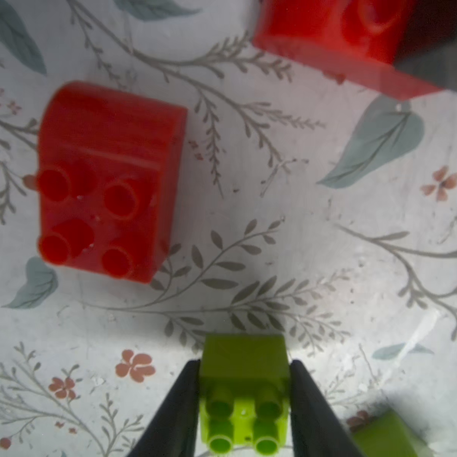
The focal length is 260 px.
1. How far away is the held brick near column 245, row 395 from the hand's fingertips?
1.1 cm
